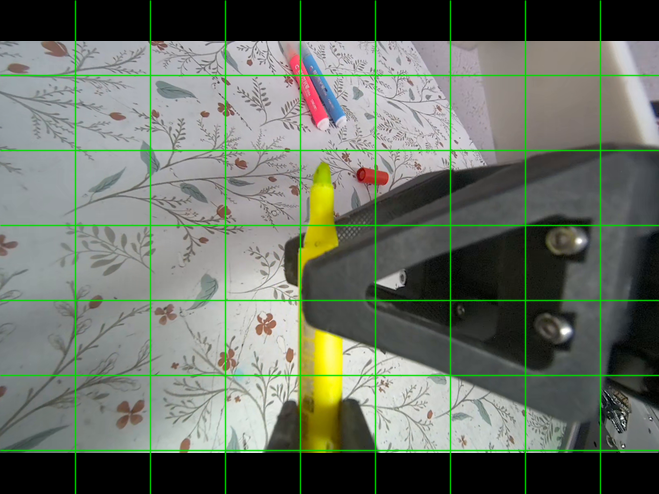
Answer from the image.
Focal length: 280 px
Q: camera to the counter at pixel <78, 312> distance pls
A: approximately 0.159 m
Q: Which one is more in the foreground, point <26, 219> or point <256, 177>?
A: point <26, 219>
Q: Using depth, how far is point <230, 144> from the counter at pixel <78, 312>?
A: approximately 0.172 m
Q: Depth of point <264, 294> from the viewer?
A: approximately 0.221 m
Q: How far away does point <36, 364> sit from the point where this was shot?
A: approximately 0.141 m
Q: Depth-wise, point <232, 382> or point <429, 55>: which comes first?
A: point <232, 382>
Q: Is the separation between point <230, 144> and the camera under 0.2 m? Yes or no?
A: no
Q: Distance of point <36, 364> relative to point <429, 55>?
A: approximately 0.779 m
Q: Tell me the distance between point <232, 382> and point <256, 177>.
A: approximately 0.167 m
